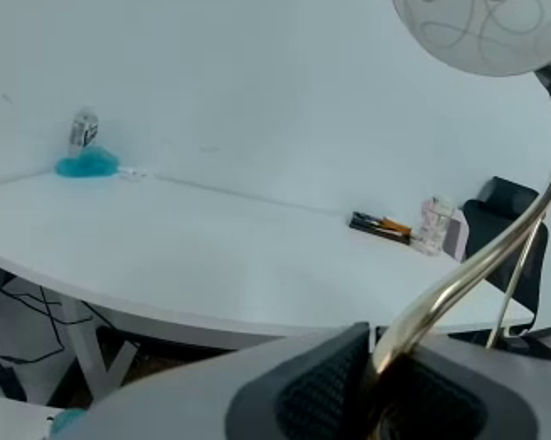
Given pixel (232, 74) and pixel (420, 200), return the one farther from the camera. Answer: Pixel (420, 200)
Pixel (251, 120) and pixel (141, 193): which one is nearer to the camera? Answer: Pixel (141, 193)
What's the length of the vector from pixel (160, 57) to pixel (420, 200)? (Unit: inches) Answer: Approximately 41.9 inches
